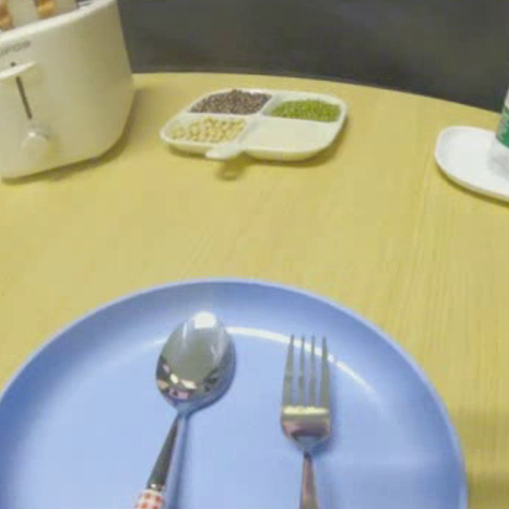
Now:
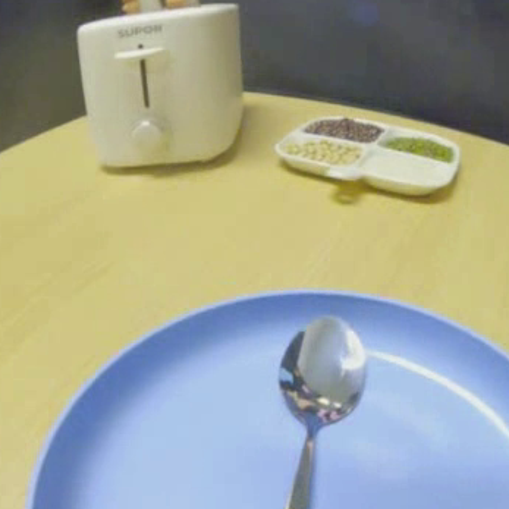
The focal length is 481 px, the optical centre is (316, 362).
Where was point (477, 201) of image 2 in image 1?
[361, 157]
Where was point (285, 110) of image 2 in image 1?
[176, 89]
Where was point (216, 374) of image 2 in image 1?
[111, 369]
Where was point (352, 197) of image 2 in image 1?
[236, 172]
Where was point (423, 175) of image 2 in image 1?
[305, 139]
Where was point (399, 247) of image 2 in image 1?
[277, 217]
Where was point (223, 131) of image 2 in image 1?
[110, 125]
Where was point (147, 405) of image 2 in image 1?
[58, 405]
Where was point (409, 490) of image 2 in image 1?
[285, 452]
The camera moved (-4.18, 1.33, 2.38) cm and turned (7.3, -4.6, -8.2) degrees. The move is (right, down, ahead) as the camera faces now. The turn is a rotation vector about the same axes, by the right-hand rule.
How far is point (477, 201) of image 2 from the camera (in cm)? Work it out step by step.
In image 1: (361, 157)
Lens distortion: too large to triangulate
Estimated depth ≈ 36.8 cm
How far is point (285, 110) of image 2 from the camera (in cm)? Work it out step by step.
In image 1: (176, 89)
Lens distortion: too large to triangulate
Estimated depth ≈ 51.8 cm
